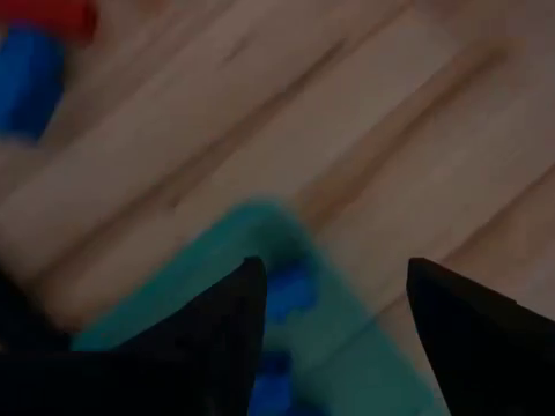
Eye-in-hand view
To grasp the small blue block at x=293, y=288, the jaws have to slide left.
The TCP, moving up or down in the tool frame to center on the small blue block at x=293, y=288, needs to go 60 millimeters down.
